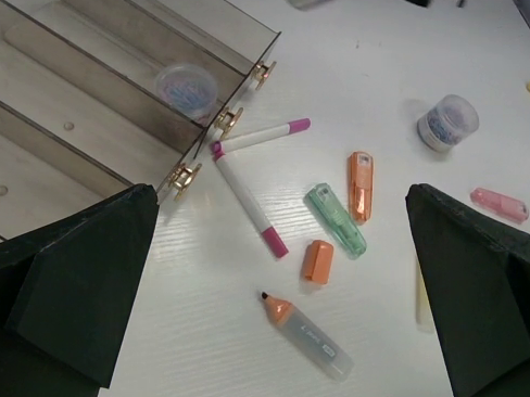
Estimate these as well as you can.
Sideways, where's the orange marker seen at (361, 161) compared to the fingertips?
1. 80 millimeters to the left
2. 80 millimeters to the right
2
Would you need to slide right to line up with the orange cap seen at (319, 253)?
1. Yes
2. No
1
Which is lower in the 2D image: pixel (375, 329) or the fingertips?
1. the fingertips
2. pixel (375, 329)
2
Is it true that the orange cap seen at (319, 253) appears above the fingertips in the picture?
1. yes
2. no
2
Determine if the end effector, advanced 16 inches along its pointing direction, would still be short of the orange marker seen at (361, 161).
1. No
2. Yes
1
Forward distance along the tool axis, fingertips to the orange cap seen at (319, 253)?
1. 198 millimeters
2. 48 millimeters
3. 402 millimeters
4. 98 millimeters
4
